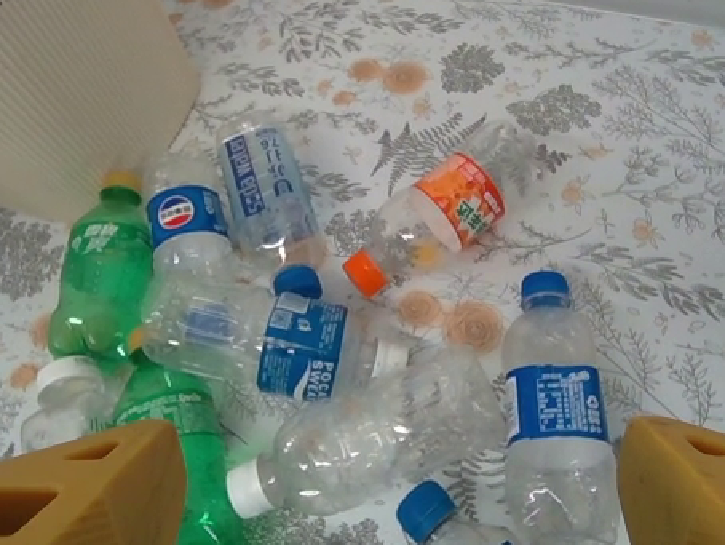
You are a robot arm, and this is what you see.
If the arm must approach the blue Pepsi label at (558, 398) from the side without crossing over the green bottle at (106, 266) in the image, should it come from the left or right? Right.
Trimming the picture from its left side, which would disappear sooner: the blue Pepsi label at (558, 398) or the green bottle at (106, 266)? The green bottle.
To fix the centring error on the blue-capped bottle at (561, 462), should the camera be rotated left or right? Right.
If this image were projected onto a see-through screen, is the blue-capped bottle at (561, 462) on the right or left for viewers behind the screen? Left.
